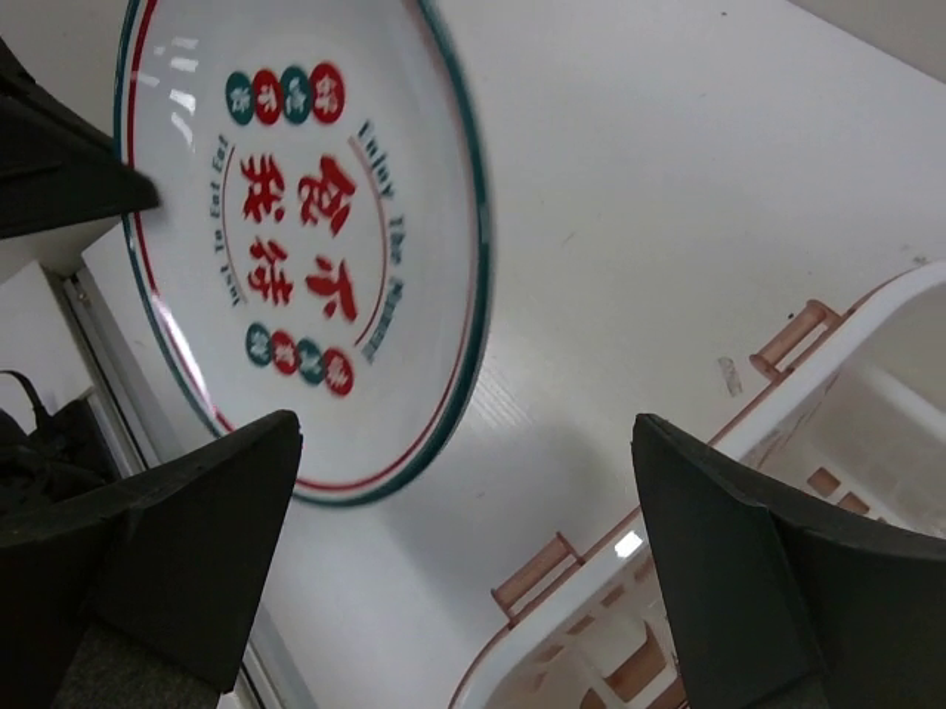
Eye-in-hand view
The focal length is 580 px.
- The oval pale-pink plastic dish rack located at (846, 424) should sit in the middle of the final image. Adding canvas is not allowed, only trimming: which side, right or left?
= left
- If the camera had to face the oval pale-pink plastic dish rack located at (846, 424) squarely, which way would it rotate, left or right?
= right
